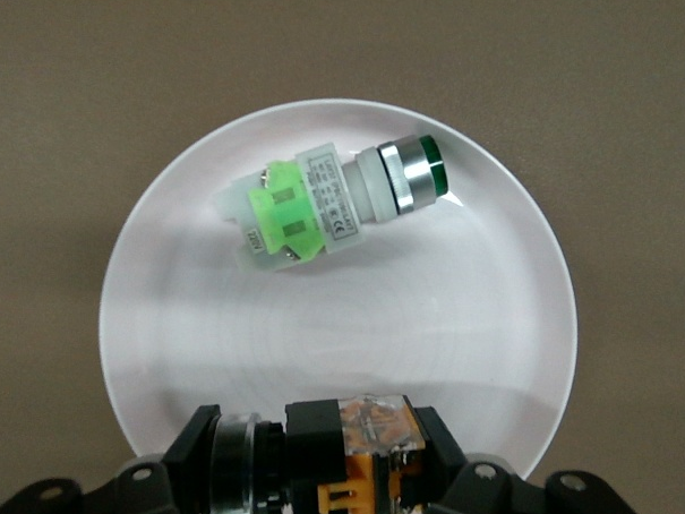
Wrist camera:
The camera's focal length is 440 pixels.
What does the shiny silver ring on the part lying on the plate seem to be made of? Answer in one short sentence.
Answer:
It seems to be made of metal.
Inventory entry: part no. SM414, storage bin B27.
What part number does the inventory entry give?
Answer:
The part number is SM414.
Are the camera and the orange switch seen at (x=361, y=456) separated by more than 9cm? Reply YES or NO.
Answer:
YES
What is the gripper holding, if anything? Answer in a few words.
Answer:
A black and orange switch-like component
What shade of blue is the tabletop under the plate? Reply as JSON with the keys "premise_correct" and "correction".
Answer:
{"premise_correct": false, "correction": "The tabletop is brown, not blue."}
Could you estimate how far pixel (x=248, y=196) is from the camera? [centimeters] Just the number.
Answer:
15.4
